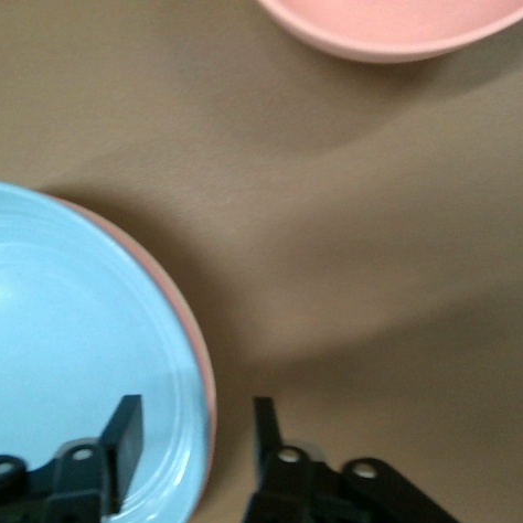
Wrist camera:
How big is the sideways gap from the hand to the blue plate near (x=15, y=330), and which way? Left 9.6 cm
Across and up/down, how far is the pink plate near (x=202, y=364) from where the TCP is pointing? Right 0.0 cm and up 1.6 cm
What forward distance along the tool axis separates the fingertips from the blue plate near (x=15, y=330)? Roughly 5.5 cm
Determine if the end effector, advanced 0.81 cm along its pointing direction, would still be short of the pink plate near (x=202, y=364). (yes/no) Yes
To point my fingers straight at the blue plate near (x=15, y=330), up or down in my image? Up
